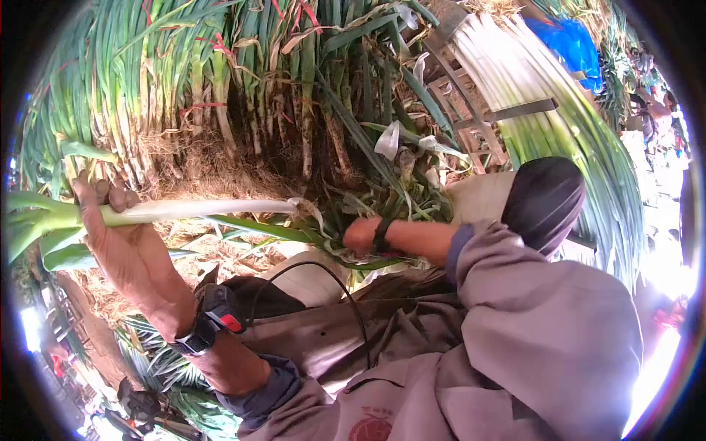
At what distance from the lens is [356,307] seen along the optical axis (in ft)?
1.12

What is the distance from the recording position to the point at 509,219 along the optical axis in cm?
36.3

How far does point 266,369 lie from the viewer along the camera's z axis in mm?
254

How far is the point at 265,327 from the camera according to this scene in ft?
0.91

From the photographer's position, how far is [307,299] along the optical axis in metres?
0.40

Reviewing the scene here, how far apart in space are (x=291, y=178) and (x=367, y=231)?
0.859 ft

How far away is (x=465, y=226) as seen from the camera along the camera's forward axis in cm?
32.9

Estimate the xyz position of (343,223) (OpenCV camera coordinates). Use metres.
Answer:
(-0.024, 0.010, 0.619)

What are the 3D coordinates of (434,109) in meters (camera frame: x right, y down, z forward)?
(0.276, -0.370, 0.661)

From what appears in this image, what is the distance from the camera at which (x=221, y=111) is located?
0.44 m

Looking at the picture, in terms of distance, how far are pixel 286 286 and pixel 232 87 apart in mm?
556

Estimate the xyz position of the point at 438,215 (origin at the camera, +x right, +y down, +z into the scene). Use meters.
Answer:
(0.220, -0.009, 0.550)

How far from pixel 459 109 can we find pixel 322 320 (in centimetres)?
78.3

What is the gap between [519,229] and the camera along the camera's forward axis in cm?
33.7

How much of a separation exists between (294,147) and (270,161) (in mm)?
75

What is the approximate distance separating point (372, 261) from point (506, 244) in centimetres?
39.3

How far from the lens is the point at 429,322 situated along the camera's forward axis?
1.081 feet
